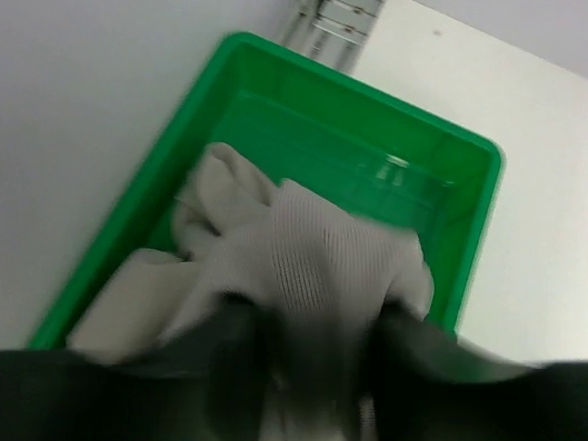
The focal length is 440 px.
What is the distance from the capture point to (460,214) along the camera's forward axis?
34.7 centimetres

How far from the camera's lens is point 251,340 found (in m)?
0.087

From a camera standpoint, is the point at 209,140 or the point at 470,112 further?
the point at 470,112

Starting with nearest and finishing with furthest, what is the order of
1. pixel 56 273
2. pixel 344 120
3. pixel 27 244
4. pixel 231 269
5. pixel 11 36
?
pixel 231 269 < pixel 11 36 < pixel 27 244 < pixel 56 273 < pixel 344 120

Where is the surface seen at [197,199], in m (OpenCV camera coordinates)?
(-0.073, -0.016, 0.331)

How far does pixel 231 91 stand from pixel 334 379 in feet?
1.060

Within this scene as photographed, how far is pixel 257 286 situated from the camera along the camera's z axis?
0.108 meters

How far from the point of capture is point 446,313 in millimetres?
293

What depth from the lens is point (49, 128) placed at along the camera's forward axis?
0.689ft

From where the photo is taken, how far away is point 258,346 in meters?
0.084

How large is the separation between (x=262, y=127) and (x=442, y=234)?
18.3cm

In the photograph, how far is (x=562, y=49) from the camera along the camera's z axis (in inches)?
17.14

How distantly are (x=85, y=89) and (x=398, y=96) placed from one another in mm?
291

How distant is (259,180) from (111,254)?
118mm

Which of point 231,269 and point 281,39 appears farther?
point 281,39

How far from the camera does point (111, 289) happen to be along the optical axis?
0.279 meters

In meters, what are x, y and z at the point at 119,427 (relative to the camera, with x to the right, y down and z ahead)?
(-0.013, 0.016, 0.033)

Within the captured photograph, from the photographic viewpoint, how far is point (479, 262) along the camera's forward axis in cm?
37.0

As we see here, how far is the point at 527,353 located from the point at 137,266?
312 mm

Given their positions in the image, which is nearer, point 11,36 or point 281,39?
point 11,36

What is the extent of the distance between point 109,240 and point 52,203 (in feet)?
0.172

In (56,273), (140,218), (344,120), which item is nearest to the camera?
(56,273)

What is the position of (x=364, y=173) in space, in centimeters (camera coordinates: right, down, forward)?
(6.2, -4.1, 38.4)
